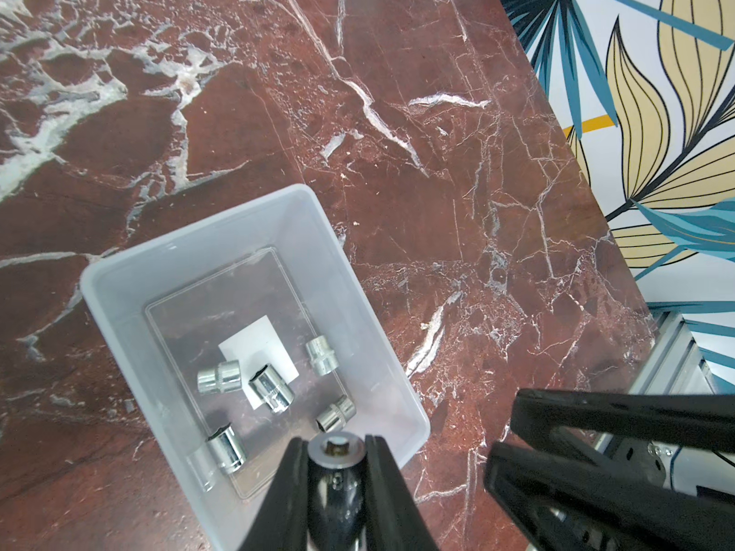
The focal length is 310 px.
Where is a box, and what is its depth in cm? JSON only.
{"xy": [112, 306], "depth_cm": 13.0}
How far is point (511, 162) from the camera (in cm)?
36.5
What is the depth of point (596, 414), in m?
0.098
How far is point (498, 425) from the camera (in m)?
0.278
